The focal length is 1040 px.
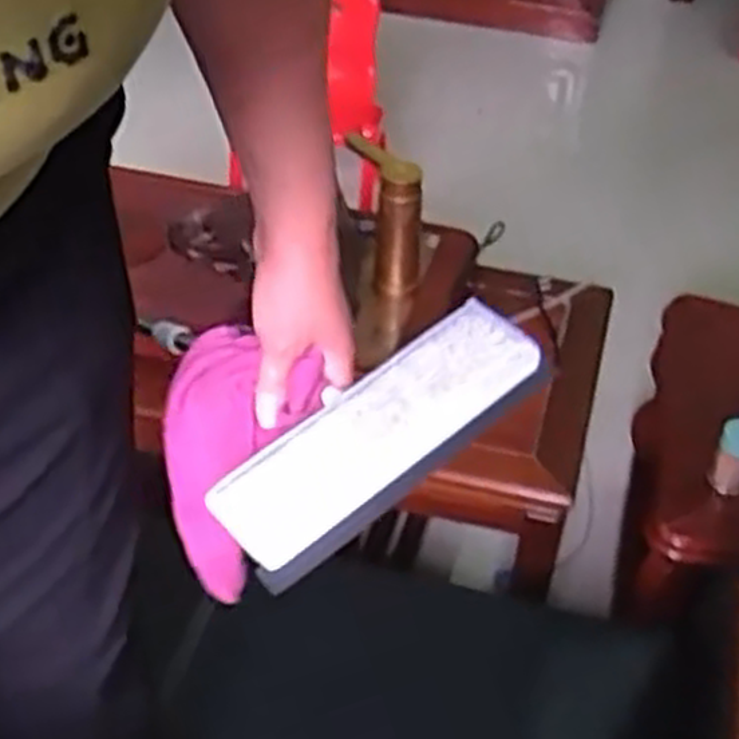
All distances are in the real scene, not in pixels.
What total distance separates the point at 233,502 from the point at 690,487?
95.8 centimetres

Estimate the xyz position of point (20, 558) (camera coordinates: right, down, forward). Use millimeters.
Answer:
(-208, 115, 616)

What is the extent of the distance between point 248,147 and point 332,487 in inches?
7.26

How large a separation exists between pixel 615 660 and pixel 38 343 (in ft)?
3.024

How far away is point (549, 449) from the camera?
1421mm

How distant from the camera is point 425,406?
578mm

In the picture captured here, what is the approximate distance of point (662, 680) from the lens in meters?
1.151

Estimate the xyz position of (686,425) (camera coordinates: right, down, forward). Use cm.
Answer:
(44.2, 8.1, 144.5)

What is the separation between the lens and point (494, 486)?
55.14 inches

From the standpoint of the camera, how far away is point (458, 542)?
5.777 feet

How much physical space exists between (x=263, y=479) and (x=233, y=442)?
179 mm

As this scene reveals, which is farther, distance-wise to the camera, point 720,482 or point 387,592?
point 387,592

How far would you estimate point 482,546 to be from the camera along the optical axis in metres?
1.734

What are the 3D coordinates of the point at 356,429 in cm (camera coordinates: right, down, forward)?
(-0.7, 3.4, 57.1)

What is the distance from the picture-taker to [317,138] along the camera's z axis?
0.549m

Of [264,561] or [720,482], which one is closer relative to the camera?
[264,561]

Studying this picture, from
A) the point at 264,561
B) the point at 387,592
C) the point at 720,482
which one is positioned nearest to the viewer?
the point at 264,561

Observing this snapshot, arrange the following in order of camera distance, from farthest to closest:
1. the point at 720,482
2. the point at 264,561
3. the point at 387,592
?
the point at 387,592
the point at 720,482
the point at 264,561

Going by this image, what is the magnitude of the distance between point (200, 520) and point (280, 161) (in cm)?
29.7

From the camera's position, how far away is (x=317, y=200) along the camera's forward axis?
563mm

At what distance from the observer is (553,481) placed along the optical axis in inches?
54.80

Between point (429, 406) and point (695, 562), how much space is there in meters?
0.791
